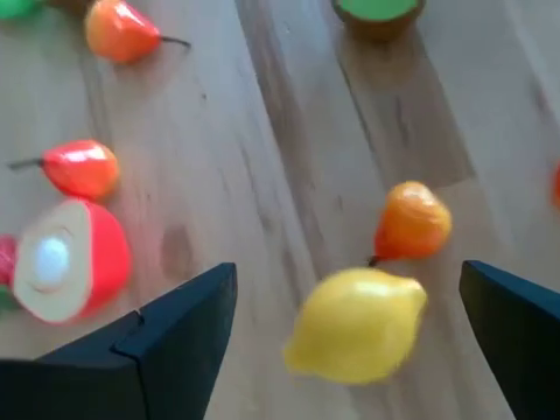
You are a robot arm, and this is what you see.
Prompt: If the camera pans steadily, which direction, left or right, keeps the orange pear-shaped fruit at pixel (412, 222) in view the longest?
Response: Right

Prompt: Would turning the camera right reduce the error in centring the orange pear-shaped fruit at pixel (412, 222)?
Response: Yes

